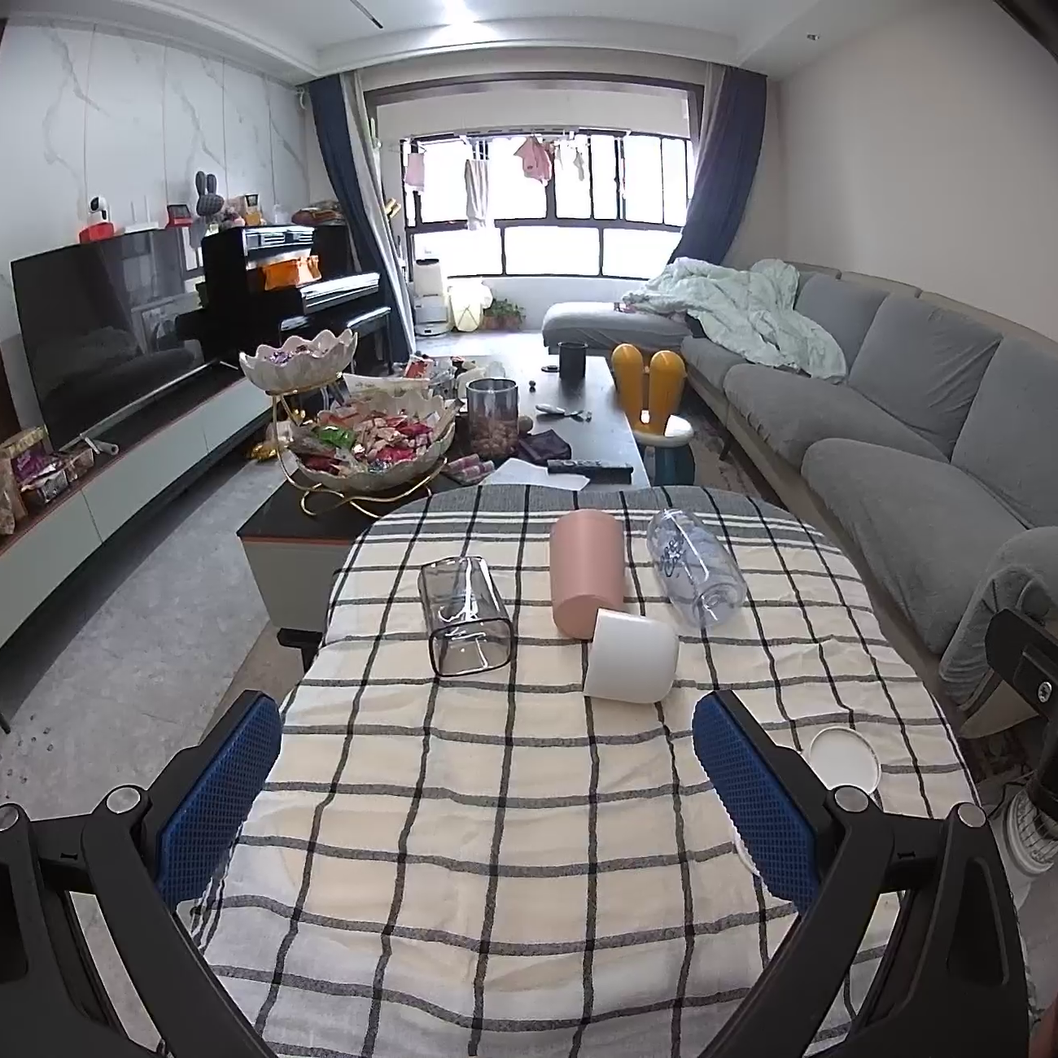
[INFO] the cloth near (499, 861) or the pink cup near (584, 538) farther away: the pink cup
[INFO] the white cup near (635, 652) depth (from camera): 0.340 meters
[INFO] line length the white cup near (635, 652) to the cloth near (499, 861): 0.171 meters
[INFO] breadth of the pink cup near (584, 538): 0.065 meters
